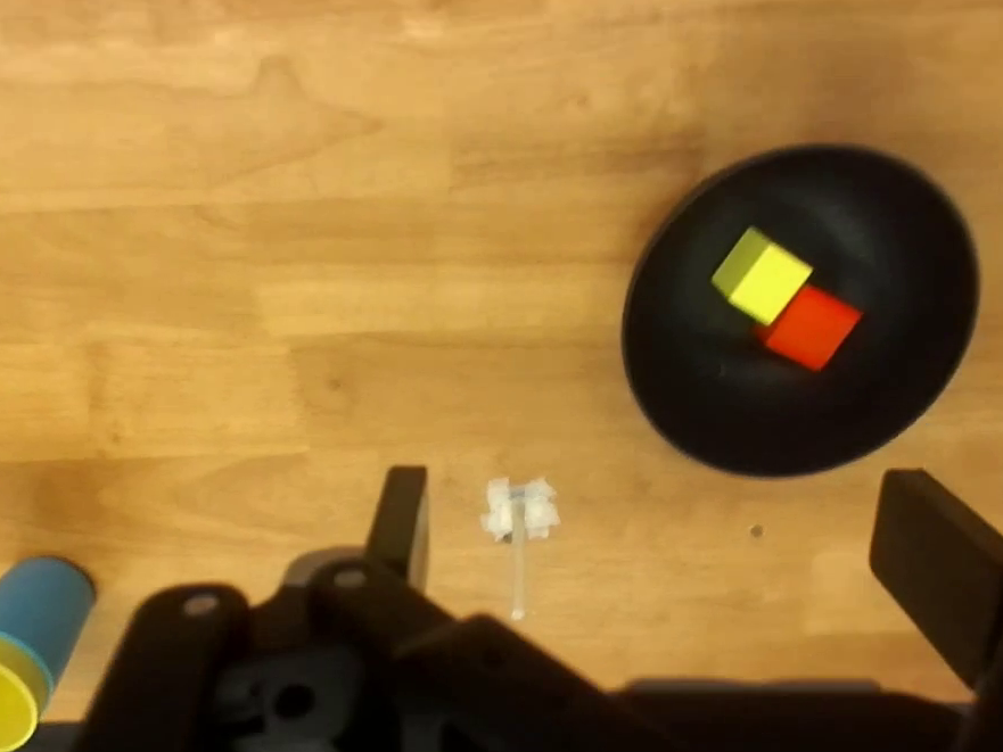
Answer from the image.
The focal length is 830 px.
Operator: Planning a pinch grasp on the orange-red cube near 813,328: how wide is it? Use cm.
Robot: 3.7 cm
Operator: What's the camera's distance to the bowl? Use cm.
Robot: 47.2 cm
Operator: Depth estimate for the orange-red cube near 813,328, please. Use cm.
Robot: 43.9 cm
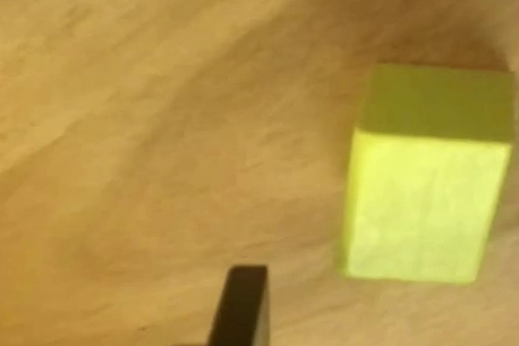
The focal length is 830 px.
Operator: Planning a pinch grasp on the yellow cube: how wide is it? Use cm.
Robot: 2.9 cm
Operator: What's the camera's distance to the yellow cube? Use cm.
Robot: 15.3 cm
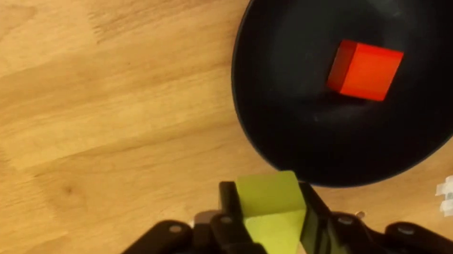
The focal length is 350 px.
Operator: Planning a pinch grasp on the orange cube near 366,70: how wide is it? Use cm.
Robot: 4.4 cm
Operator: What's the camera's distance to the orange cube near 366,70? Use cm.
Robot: 25.2 cm
